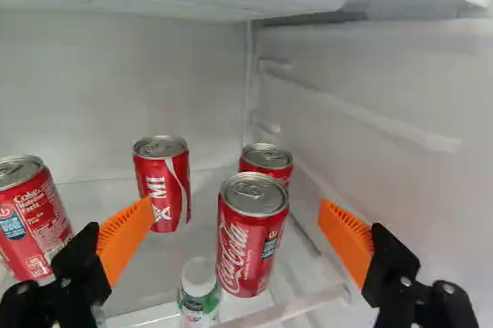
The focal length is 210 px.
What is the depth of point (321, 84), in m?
0.207
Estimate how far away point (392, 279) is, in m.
0.104
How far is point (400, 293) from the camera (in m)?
0.096
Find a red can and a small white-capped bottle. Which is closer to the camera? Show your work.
Red can: pixel (253, 236), depth ≈ 15.1 cm
Small white-capped bottle: pixel (200, 292), depth ≈ 23.2 cm
Comparison: 15.1 < 23.2
Closer: red can
